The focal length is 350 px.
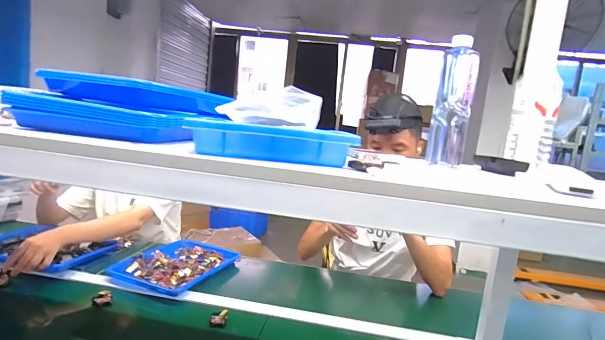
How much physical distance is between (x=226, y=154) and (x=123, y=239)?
33.36 inches

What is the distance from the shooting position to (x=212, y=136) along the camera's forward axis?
420mm

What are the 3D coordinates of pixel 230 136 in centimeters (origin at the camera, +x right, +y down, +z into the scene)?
(-8.8, -4.1, 42.3)

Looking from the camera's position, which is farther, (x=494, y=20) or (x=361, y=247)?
(x=494, y=20)

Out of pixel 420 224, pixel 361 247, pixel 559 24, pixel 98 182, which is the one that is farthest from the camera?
pixel 361 247

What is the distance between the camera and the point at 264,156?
17.10 inches

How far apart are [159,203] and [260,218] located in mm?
1728

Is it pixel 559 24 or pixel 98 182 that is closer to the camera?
pixel 98 182

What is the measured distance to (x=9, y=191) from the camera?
3.854ft

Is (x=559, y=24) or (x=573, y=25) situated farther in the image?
(x=573, y=25)

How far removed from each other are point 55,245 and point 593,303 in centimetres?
252.8

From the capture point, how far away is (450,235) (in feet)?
1.28

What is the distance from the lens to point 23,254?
31.77 inches

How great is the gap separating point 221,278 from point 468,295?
0.68 m

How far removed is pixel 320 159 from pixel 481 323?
0.61 metres

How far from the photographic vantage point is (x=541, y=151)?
23.72 inches

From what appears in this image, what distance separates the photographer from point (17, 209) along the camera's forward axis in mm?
1192

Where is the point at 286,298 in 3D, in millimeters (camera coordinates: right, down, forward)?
(-43, 351, 946)

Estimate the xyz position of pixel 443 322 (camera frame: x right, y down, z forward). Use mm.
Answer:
(378, 407, 927)

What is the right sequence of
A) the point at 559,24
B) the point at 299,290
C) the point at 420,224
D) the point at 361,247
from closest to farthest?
the point at 420,224, the point at 559,24, the point at 299,290, the point at 361,247

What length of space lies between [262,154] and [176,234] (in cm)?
103.9

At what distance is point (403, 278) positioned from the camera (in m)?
1.14

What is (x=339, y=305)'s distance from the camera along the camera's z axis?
119.3 centimetres
